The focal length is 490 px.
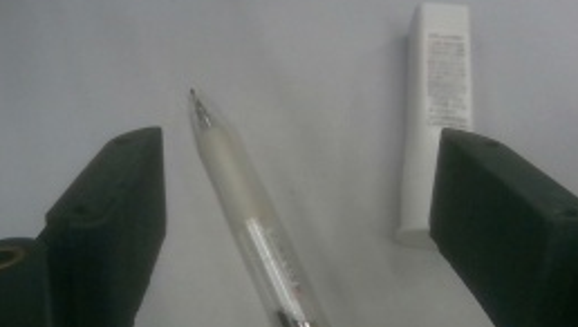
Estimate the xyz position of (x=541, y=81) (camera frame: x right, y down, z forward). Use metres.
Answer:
(0.097, -0.032, 0.192)

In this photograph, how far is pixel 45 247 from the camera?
0.220ft

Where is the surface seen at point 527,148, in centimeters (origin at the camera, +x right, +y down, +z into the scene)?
(8.6, -0.6, 18.3)

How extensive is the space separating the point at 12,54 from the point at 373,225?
165 millimetres

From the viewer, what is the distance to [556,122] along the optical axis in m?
0.187

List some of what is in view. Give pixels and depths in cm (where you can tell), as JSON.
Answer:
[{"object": "white tube", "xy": [435, 110], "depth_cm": 16.5}, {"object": "clear pen", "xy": [258, 231]}]

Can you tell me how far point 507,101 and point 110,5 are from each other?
0.555ft

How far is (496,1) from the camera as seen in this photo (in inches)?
8.06

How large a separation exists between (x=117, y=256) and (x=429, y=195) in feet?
0.361

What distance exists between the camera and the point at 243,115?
0.618ft

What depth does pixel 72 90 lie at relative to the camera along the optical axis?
0.632 feet

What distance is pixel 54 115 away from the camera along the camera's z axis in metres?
0.189

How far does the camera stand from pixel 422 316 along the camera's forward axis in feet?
0.539

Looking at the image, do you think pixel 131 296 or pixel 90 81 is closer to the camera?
pixel 131 296

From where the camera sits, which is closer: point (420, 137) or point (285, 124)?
point (420, 137)

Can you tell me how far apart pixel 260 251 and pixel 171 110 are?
2.59 inches

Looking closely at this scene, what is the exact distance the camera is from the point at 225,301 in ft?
0.545

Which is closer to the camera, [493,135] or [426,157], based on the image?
[426,157]
